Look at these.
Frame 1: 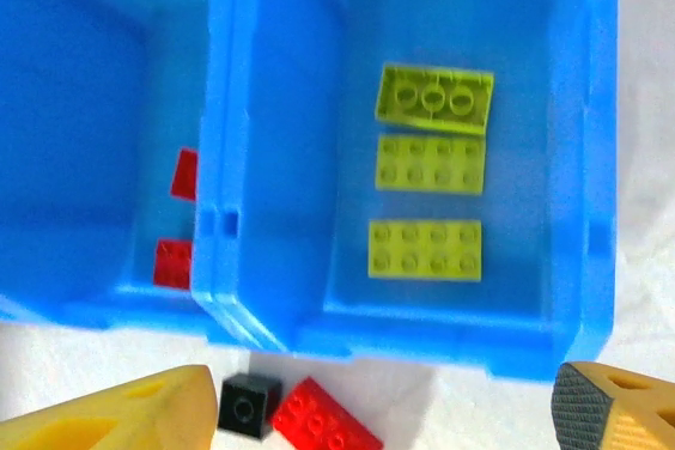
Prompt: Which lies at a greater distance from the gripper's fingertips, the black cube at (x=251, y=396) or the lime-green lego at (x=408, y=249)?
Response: the black cube

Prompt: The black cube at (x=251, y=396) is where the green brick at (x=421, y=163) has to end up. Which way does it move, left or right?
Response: left

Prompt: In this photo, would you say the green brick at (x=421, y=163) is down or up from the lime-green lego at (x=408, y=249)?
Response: up

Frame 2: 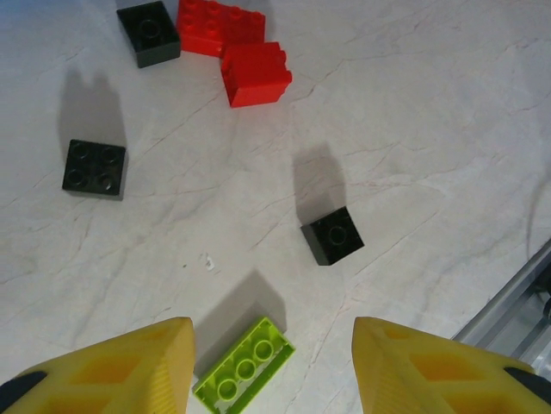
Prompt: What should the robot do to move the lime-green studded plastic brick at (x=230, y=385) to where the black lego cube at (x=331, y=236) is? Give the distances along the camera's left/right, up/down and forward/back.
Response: right: 0.068 meters / up: 0.092 meters / forward: 0.025 meters

